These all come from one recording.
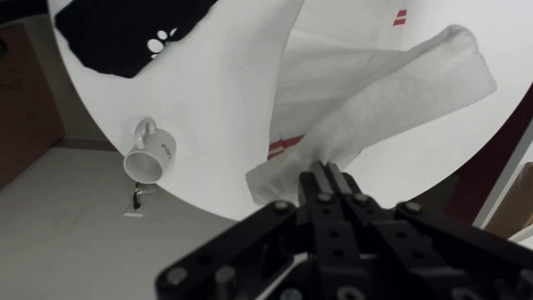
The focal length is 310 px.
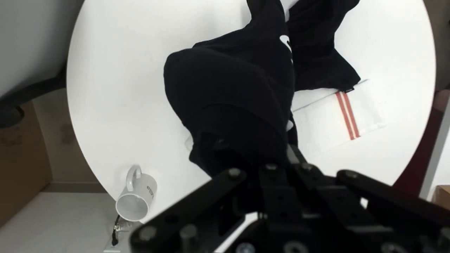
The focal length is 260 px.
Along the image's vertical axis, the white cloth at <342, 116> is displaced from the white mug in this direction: up.
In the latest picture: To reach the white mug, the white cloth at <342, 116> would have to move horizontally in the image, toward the left.
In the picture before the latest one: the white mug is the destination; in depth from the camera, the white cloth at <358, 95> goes farther
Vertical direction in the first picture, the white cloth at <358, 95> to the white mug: down.
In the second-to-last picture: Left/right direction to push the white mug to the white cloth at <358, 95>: right.
